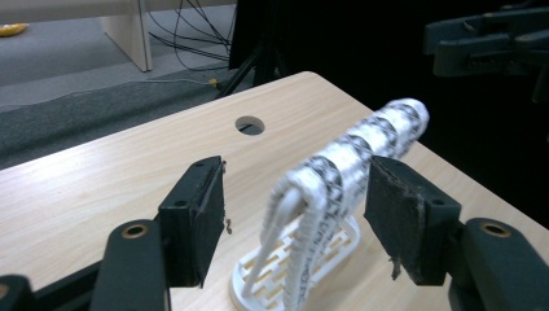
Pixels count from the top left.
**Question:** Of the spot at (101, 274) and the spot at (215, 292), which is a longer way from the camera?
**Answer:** the spot at (215, 292)

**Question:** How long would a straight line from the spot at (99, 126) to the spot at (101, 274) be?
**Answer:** 1.383 m

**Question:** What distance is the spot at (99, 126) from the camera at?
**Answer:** 1.219 m

